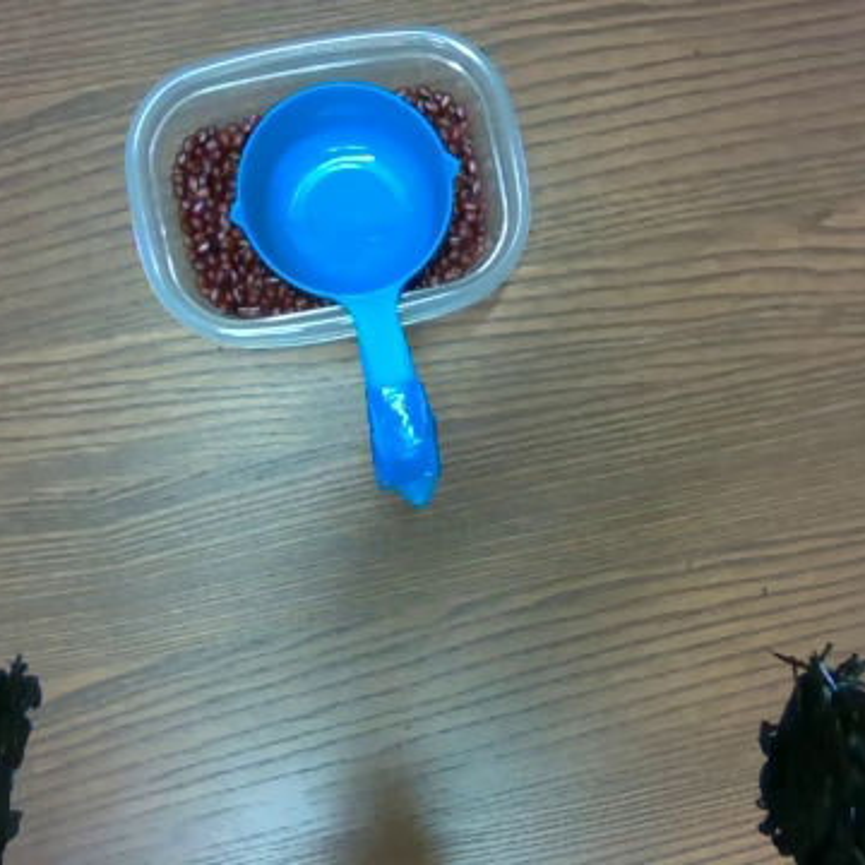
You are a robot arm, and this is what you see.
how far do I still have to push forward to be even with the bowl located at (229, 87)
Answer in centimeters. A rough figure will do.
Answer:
28
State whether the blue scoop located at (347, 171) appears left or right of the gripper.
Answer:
left
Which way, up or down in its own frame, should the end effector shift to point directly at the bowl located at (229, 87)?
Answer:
up
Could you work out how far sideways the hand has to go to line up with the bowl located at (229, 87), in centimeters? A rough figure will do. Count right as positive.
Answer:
-7
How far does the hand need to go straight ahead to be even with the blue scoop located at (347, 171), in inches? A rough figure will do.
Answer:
12
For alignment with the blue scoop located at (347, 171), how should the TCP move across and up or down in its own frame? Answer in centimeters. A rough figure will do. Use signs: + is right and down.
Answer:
[-3, -3]
